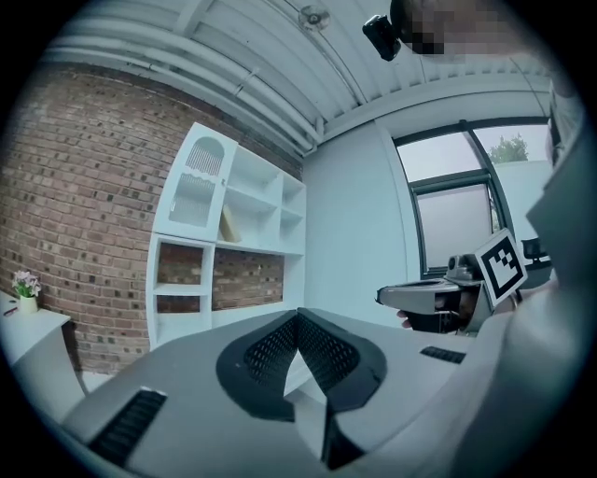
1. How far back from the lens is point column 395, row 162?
approximately 103.1 centimetres
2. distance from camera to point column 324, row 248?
approximately 136.0 centimetres
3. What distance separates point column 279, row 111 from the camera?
approximately 112.0 centimetres
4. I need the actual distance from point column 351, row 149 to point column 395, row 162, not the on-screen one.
approximately 52.5 centimetres
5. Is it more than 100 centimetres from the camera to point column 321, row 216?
yes
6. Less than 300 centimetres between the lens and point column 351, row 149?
yes
